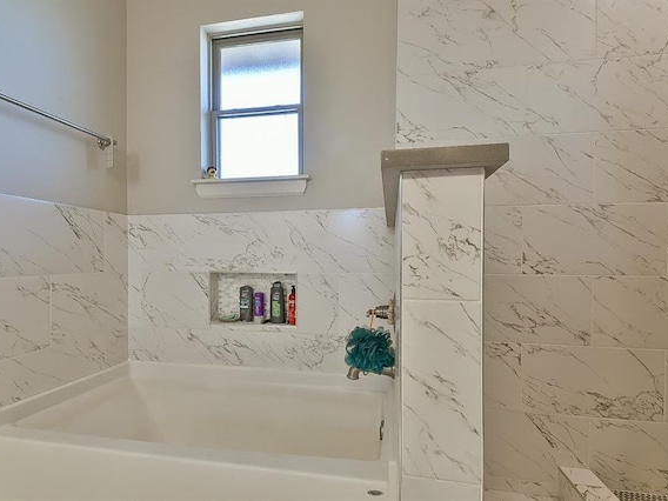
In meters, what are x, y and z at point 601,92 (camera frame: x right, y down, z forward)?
(1.04, -0.62, 1.47)

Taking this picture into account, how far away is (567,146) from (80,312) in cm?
219

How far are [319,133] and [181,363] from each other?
1.38 metres

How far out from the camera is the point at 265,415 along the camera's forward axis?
67.9 inches

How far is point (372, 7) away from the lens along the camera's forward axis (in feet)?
5.69

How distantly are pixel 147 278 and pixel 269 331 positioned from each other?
729 mm

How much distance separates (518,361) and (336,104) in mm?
1393

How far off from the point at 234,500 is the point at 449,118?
156cm

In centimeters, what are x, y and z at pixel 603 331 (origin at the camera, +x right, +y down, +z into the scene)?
(104, 31, 146)

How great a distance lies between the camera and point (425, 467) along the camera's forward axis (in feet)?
2.54

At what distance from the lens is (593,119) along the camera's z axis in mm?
1481

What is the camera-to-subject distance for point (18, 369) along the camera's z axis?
137 cm

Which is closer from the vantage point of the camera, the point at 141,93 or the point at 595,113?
the point at 595,113

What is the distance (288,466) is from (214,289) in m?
1.13

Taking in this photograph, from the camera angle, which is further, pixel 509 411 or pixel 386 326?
pixel 386 326

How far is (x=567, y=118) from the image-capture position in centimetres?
150

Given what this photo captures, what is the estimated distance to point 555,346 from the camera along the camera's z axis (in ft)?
4.90

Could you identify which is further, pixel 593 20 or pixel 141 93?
pixel 141 93

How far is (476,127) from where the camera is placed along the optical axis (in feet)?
5.10

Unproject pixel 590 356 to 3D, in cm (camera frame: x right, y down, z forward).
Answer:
(100, 41, 147)

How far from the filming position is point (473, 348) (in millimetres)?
754
